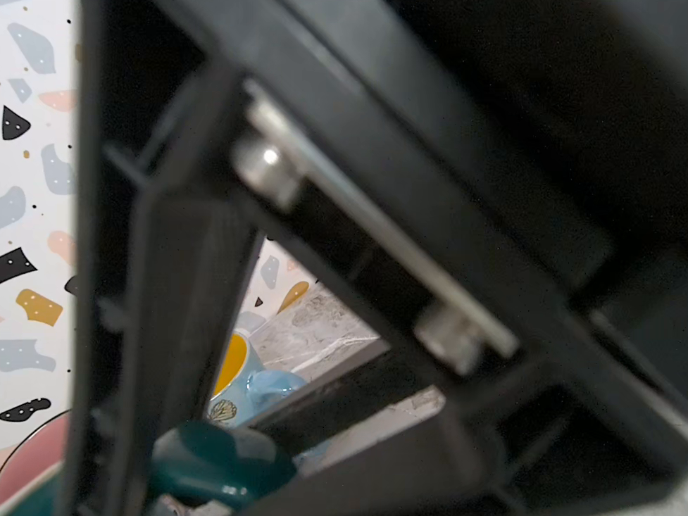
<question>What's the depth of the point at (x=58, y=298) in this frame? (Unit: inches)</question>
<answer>about 19.4 in</answer>
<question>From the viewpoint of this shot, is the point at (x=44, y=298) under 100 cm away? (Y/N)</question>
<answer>Y</answer>
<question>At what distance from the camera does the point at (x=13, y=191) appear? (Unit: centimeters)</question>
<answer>about 46.0 cm</answer>
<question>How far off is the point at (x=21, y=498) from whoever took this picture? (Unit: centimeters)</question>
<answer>about 7.9 cm</answer>
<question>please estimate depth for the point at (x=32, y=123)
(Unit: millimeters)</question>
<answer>about 461 mm</answer>
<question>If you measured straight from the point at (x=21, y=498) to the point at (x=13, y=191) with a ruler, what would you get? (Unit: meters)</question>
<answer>about 0.465 m</answer>
